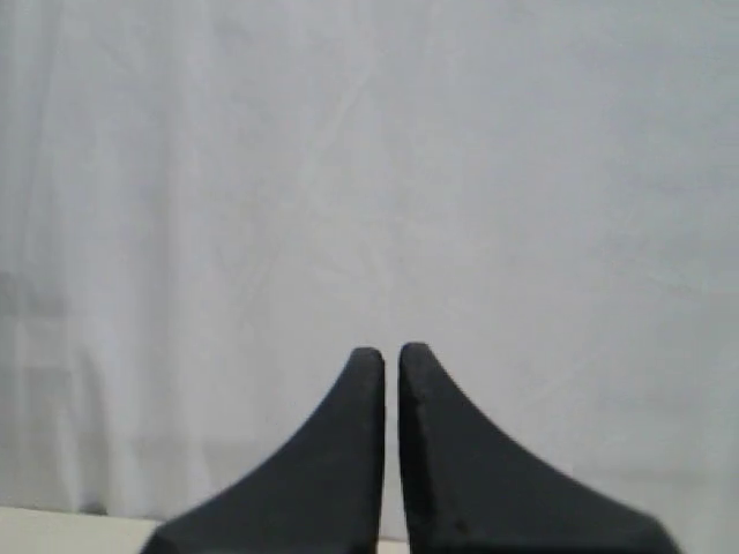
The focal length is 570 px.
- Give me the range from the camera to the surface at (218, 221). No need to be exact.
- 77 centimeters
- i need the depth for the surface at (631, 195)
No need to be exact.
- 70 centimeters
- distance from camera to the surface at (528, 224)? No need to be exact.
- 72 centimeters
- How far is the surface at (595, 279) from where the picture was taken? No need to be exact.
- 71 centimeters
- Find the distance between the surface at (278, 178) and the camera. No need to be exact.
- 76 centimeters
